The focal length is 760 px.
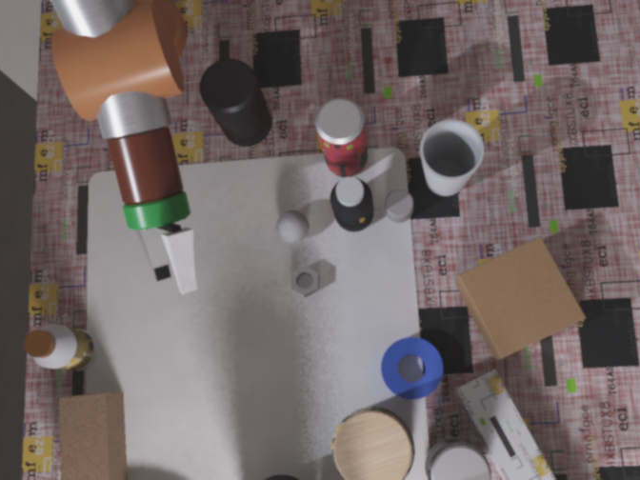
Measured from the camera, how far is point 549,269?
0.84m

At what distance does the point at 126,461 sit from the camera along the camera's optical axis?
0.89 m

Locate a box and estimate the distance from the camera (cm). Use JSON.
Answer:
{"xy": [518, 298], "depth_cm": 83.8}

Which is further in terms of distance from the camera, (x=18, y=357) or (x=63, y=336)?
(x=18, y=357)

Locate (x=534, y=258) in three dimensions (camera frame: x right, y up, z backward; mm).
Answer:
(238, -21, -845)

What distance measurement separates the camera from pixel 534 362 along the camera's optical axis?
2.876 ft

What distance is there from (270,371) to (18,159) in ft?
3.14

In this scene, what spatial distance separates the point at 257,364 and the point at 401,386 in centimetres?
17.3

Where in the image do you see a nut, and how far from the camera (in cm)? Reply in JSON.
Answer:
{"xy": [301, 272], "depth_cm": 90.7}

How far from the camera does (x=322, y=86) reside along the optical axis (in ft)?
3.19

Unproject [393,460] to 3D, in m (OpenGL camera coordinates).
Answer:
(0.072, -0.216, -0.745)

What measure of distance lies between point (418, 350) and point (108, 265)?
39.7cm

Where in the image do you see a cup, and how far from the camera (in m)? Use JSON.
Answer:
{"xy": [450, 155], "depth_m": 0.921}

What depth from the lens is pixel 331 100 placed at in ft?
2.71

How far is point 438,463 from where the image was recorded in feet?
2.48

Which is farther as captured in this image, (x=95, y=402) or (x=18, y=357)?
(x=18, y=357)

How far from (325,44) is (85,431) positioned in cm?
55.7

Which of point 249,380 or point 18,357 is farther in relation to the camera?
point 18,357

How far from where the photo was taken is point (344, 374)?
2.929ft

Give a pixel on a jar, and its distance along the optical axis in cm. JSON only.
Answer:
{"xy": [373, 446], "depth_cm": 75.0}

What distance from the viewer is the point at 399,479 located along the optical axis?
74.2 centimetres
